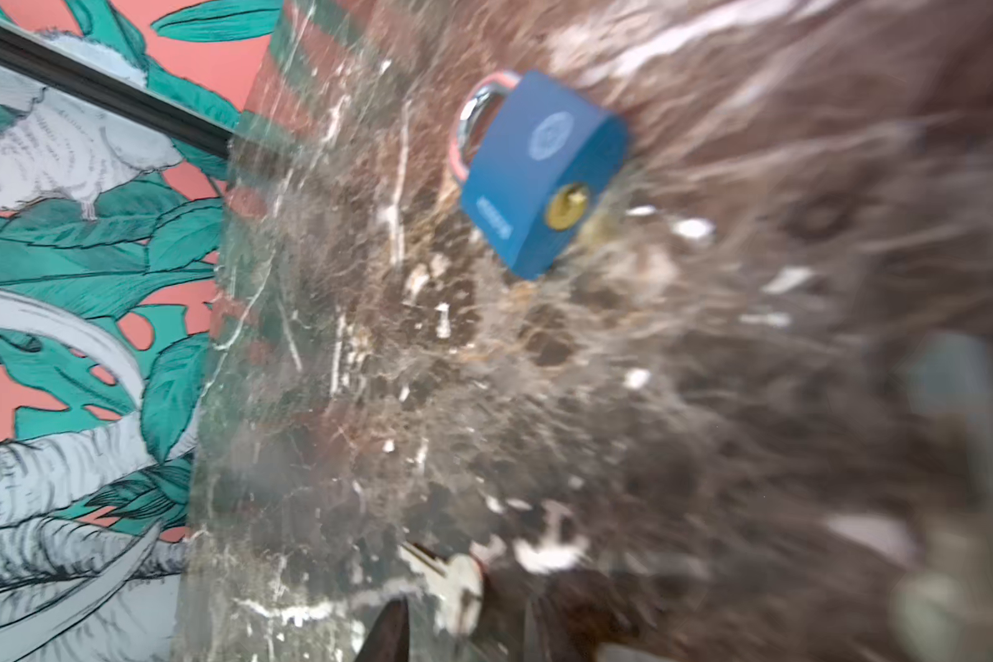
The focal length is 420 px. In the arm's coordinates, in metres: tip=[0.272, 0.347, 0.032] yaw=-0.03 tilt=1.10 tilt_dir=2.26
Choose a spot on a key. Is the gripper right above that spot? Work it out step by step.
Key: at (453, 577)
Going straight down, the gripper lands at: (512, 610)
Gap right in the picture ≈ -0.023 m
Gap up in the picture ≈ 0.004 m
Picture right, in the arm's axes = (cos(yaw), sin(yaw)) = (cos(-0.03), sin(-0.03)) = (1.000, -0.030)
Picture up, in the arm's axes = (-sin(yaw), cos(yaw)) = (0.030, 1.000)
Move = gap right · picture right + gap up · picture up = -0.023 · (1.000, -0.030) + 0.004 · (0.030, 1.000) = (-0.023, 0.005) m
Target = tip + move = (0.272, 0.347) + (-0.023, 0.005) = (0.249, 0.352) m
Length of the move = √((-0.023)² + 0.005²) = 0.024 m
Lined up (within 0.02 m)? 0.024 ≥ 0.02, so no
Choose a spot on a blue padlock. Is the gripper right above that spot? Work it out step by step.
Blue padlock: at (549, 157)
Going straight down, the gripper lands at: (512, 610)
Gap right in the picture ≈ 0.033 m
Gap up in the picture ≈ 0.094 m
Picture right, in the arm's axes = (cos(yaw), sin(yaw)) = (cos(-0.03), sin(-0.03)) = (1.000, -0.030)
Picture up, in the arm's axes = (-sin(yaw), cos(yaw)) = (0.030, 1.000)
Move = gap right · picture right + gap up · picture up = 0.033 · (1.000, -0.030) + 0.094 · (0.030, 1.000) = (0.036, 0.093) m
Target = tip + move = (0.272, 0.347) + (0.036, 0.093) = (0.308, 0.440) m
Length of the move = √(0.036² + 0.093²) = 0.100 m
Lined up (within 0.02 m)? 0.100 ≥ 0.02, so no
